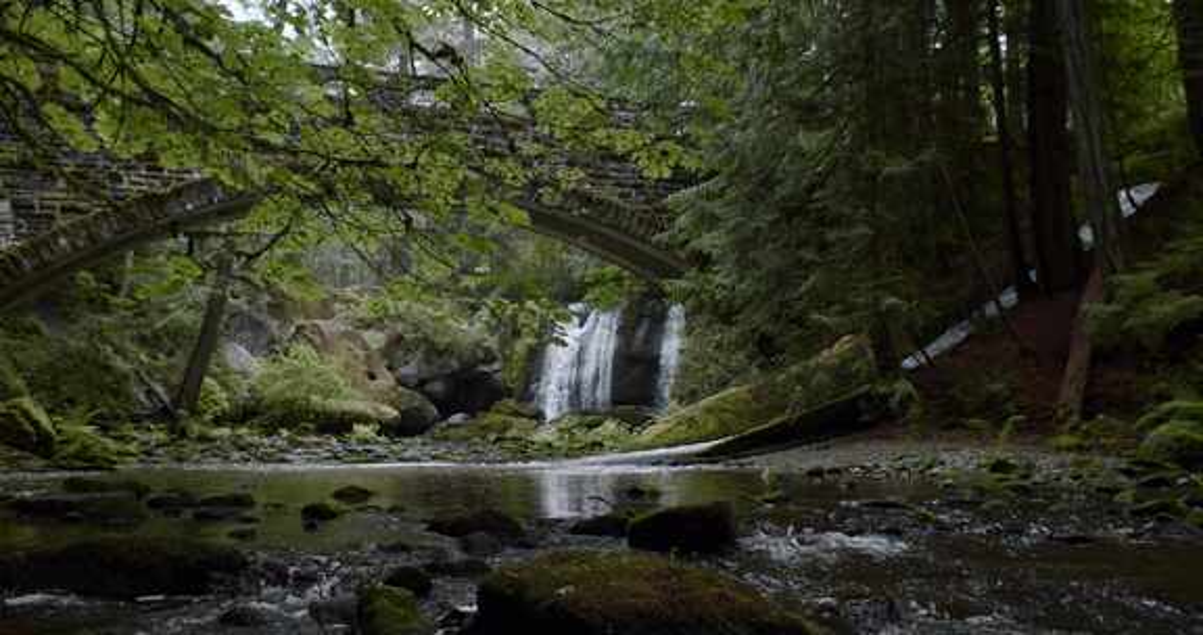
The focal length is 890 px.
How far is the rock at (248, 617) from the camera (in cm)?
289.8
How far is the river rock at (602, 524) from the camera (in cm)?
469.5
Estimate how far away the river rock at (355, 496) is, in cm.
657.8
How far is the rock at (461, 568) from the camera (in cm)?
360.0
